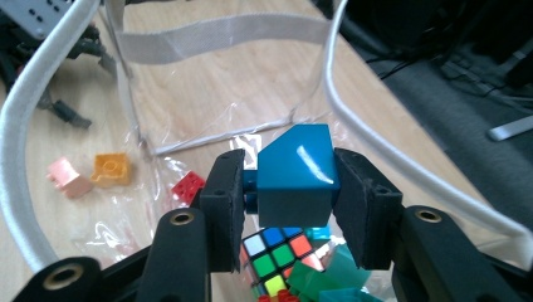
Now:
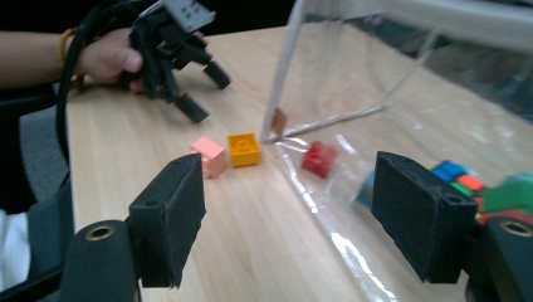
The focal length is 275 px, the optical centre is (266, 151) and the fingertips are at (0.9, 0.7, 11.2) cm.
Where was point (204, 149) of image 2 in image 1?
[58, 175]
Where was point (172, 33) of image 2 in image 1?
[25, 36]
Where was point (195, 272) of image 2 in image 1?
out of view
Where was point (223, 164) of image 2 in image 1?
[85, 186]
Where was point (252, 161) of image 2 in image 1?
[119, 183]
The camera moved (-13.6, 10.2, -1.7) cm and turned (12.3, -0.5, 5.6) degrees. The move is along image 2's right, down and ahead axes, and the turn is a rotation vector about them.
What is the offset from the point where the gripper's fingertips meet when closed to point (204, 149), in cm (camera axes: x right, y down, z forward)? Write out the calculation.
Same point in image 1: (58, 175)
Lens distortion: small
Corrected for the turn = (58, 175) rotated by (-12.3, 0.5, -5.6) degrees = (58, 258)
Disparity in x = 58 - 204 = -146 px
Pixels from centre = 58 - 266 = -208 px
Depth = (focal length * move right - pixels from centre * move ahead) / disparity = (275 * (-13.6) - (-208) * (-1.7)) / (-146) = (-3740 - 353.6) / (-146) = -4093.6 / (-146) = 28.0 cm
Right of the camera = (x - centre x) * depth / focal length = (204 - 266) * 28.0 / 275 = -6.3 cm
Down from the camera = (y - centre y) * depth / focal length = (149 - 151) * 28.0 / 275 = -0.2 cm
Offset = (right, down, depth) - fingertips = (-6.3, -0.2, 28.0) - (0.9, 0.7, 11.2) = (-7.2, -0.9, 16.8) cm
Is that point where the fingertips would close? no
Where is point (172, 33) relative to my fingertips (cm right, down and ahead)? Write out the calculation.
Same point in image 1: (25, 36)
Lens distortion: small
Corrected for the turn = (25, 36) rotated by (-12.3, 0.5, -5.6) degrees = (35, 123)
Disparity in x = 35 - 172 = -137 px
Pixels from centre = 35 - 266 = -231 px
Depth = (focal length * move right - pixels from centre * move ahead) / disparity = (275 * (-13.6) - (-231) * (-1.7)) / (-137) = (-3740 - 392.7) / (-137) = -4132.7 / (-137) = 30.2 cm
Right of the camera = (x - centre x) * depth / focal length = (172 - 266) * 30.2 / 275 = -10.3 cm
Down from the camera = (y - centre y) * depth / focal length = (33 - 151) * 30.2 / 275 = -13.0 cm
Offset = (right, down, depth) - fingertips = (-10.3, -13.0, 30.2) - (0.9, 0.7, 11.2) = (-11.2, -13.7, 19.0) cm
Is that point where the fingertips would close? no
